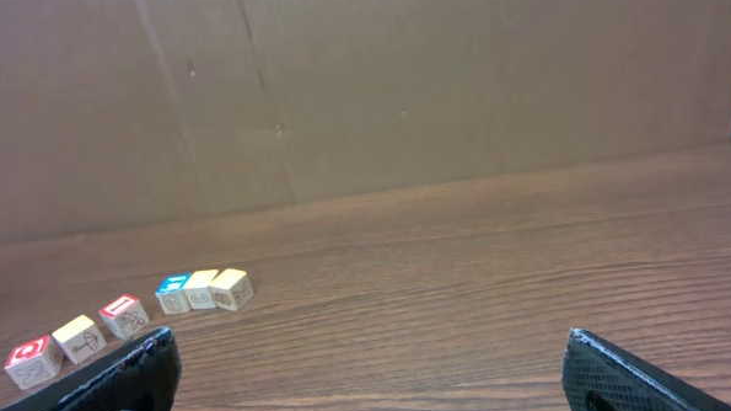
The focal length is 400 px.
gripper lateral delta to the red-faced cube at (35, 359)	Left by 12.2 in
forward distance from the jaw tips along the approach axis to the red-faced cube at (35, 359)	7.8 in
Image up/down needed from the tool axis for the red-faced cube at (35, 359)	Down
